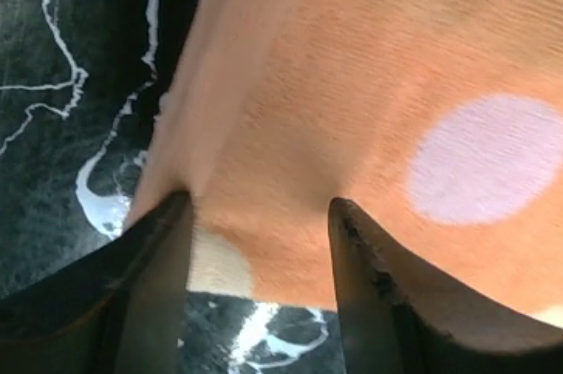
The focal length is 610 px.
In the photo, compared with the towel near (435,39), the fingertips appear lower.
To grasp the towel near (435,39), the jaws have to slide right.
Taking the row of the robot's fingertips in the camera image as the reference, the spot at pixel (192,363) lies below it.
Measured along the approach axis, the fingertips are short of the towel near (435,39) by 2.1 cm.
